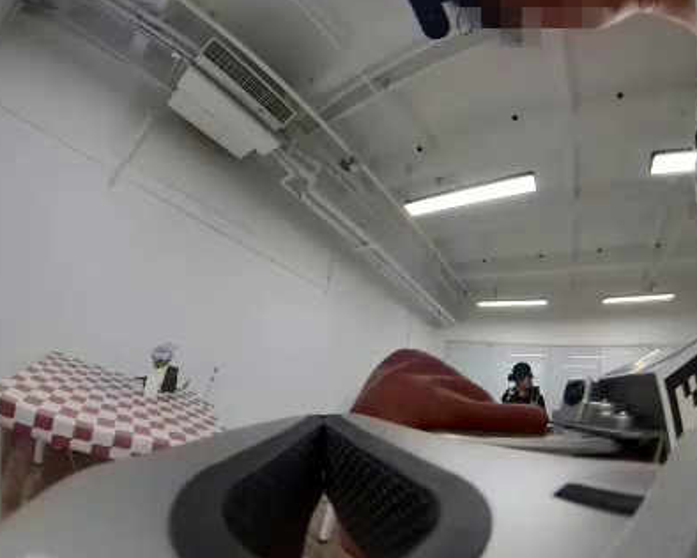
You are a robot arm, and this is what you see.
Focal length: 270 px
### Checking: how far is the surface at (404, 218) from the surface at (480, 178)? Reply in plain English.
The distance is about 1.20 meters.

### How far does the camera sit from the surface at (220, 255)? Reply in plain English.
2.21 meters from the camera.

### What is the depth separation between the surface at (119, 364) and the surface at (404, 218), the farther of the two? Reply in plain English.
About 2.35 meters.

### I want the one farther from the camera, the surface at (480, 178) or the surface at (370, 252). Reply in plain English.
The surface at (370, 252).

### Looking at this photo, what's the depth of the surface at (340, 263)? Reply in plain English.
3.59 meters.

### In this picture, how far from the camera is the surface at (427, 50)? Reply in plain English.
1.61 meters or so.

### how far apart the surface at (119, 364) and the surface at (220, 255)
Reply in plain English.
About 1.22 meters.

